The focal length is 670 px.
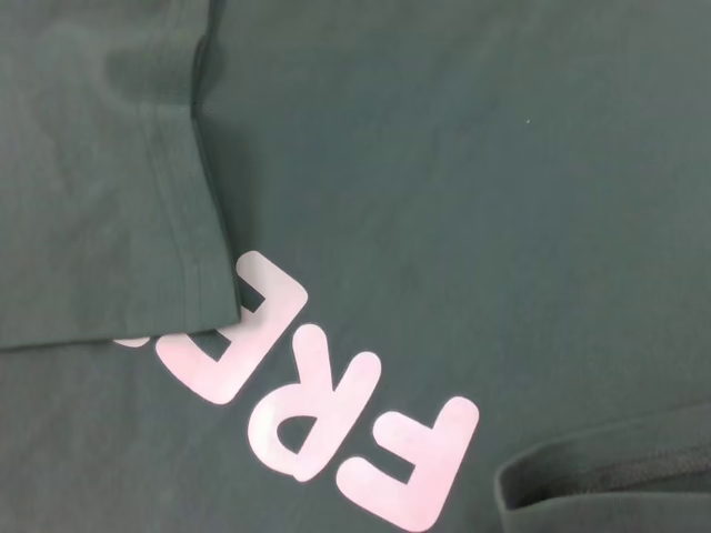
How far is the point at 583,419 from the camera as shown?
22.7cm

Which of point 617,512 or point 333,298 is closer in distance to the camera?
point 617,512

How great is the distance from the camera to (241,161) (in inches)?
10.77

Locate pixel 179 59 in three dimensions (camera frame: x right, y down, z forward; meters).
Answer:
(-0.079, -0.091, 0.294)

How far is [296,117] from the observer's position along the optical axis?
0.28 metres

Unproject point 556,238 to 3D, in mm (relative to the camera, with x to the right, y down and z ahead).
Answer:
(72, -12, 252)

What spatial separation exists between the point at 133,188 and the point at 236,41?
80 millimetres

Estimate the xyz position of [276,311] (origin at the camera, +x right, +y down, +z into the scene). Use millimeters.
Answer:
(-32, 16, 248)

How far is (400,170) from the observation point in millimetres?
267

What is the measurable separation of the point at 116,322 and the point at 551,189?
6.74 inches

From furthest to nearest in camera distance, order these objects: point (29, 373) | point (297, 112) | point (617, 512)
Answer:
point (297, 112)
point (29, 373)
point (617, 512)

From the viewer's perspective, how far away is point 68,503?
227mm

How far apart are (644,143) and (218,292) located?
0.17 metres

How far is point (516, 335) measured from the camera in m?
0.24

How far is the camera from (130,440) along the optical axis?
23.4cm

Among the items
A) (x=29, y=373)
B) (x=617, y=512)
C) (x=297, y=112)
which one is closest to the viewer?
(x=617, y=512)

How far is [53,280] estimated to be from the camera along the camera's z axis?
258mm

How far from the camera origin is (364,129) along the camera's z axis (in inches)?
10.85

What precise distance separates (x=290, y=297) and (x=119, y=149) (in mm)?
99

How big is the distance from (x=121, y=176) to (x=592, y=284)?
18.8 centimetres

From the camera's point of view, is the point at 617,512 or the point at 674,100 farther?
the point at 674,100

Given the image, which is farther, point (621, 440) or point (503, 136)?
point (503, 136)

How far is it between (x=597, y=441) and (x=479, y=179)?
105 mm
